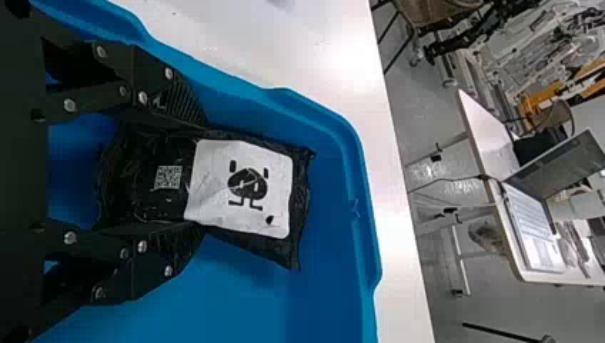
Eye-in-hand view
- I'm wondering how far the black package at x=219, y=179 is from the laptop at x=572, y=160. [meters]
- 1.075 meters
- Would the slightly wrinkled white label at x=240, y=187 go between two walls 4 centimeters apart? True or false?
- False
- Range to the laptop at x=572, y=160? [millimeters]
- 878 millimeters
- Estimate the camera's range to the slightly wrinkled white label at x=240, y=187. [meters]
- 0.175 meters
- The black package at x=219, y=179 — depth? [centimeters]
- 17.1 centimeters
